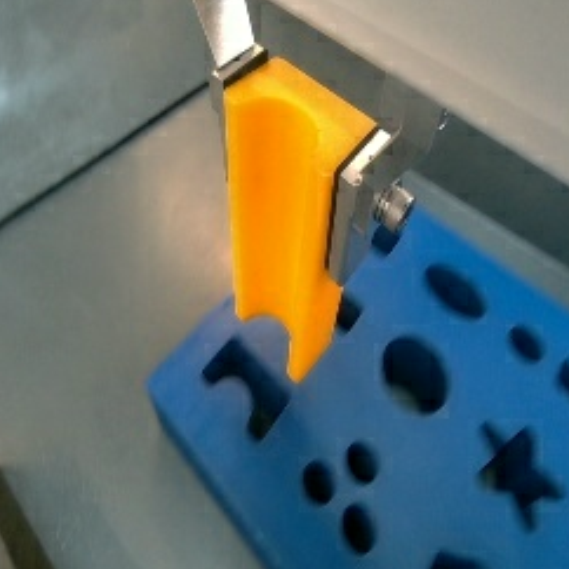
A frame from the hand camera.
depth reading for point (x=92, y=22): 39.5 cm
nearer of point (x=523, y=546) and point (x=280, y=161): Point (x=280, y=161)
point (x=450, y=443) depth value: 21.4 cm
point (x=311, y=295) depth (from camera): 13.2 cm
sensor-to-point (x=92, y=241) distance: 34.4 cm
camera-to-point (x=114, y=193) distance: 37.7 cm
